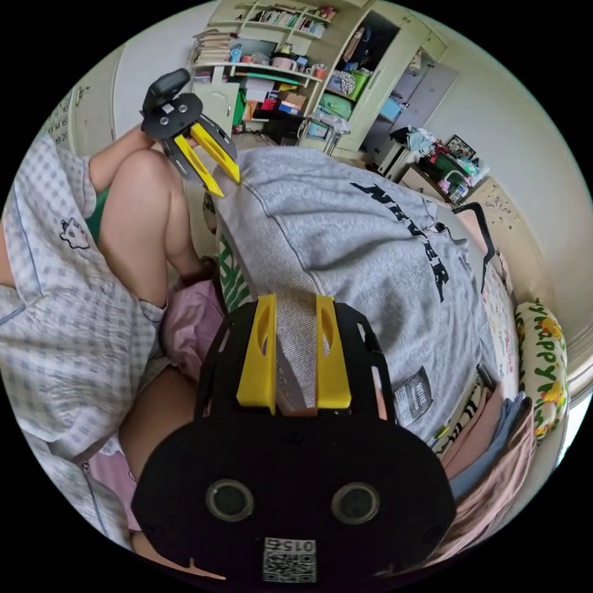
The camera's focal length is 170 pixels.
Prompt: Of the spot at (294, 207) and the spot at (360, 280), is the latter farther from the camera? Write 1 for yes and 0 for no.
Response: 0

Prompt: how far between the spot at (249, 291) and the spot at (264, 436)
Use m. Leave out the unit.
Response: 0.231

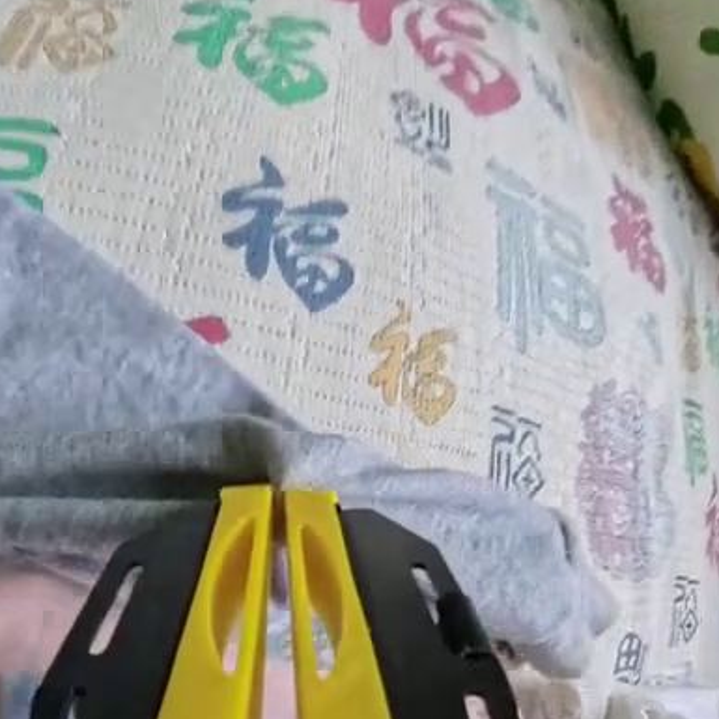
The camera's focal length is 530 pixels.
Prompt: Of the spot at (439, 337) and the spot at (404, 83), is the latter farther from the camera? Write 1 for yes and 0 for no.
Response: 1

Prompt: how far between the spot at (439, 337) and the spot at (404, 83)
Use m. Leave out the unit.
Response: 0.226

